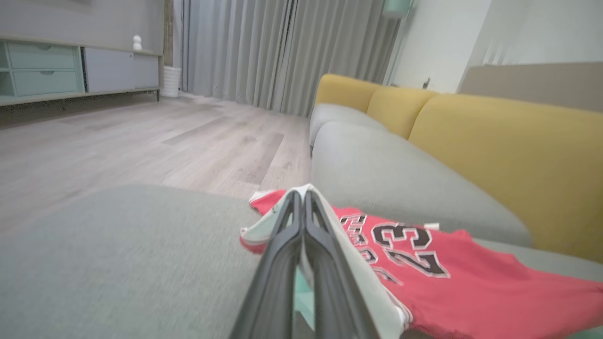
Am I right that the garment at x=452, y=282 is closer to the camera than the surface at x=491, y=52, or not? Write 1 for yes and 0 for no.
1
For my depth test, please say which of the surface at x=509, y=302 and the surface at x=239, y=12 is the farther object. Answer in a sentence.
Looking at the surface at x=509, y=302 and the surface at x=239, y=12, the one further back is the surface at x=239, y=12.
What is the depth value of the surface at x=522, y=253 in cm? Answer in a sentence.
The range from the camera to the surface at x=522, y=253 is 39.9 cm.
